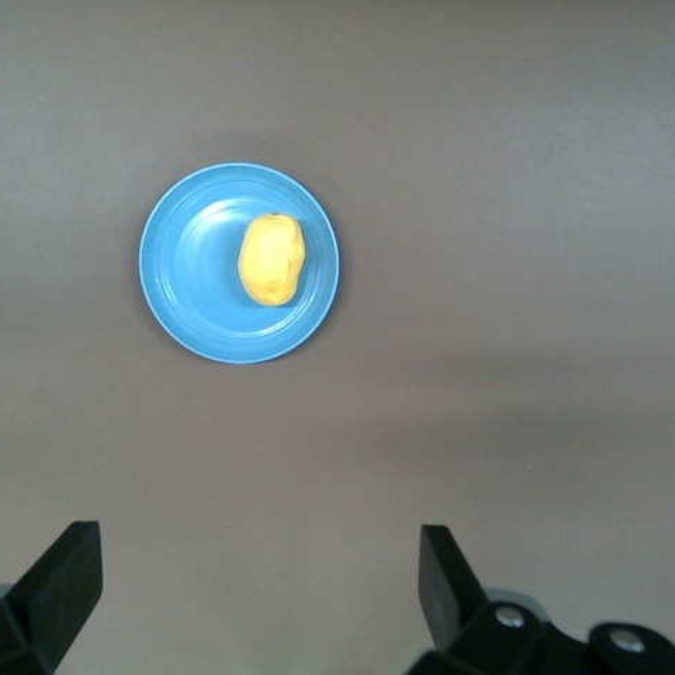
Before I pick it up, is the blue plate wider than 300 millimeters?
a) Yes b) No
b

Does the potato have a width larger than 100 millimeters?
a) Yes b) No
b

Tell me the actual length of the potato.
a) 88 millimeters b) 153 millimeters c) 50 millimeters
a

